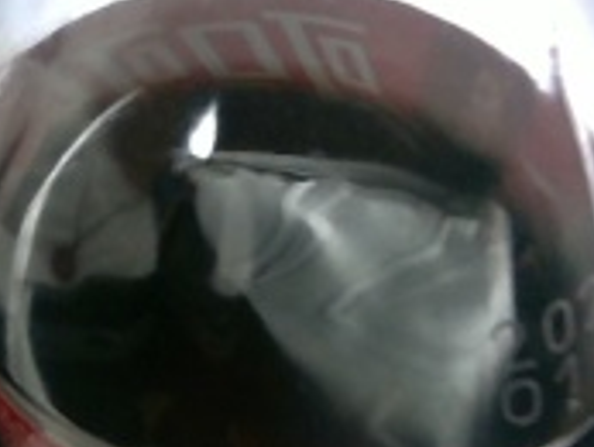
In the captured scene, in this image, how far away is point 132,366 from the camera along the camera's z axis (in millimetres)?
68

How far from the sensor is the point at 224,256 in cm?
6.8

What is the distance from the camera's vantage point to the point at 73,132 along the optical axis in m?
0.07

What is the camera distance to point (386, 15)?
6.9cm

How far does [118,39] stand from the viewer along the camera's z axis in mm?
66

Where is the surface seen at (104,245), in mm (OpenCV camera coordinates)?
(-18, 2, 67)

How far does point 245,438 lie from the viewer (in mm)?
68

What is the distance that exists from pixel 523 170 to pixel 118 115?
0.04m

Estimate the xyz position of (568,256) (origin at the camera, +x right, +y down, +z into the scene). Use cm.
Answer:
(2.4, 0.3, 7.3)

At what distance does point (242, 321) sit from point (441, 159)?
23 millimetres

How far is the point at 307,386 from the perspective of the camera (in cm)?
6.9

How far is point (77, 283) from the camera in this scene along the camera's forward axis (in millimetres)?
67

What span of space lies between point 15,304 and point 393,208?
36mm

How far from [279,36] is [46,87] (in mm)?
22

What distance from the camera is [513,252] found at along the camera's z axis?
0.237 feet

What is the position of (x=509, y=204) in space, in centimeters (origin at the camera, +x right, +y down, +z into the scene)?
(1.9, -0.2, 7.2)
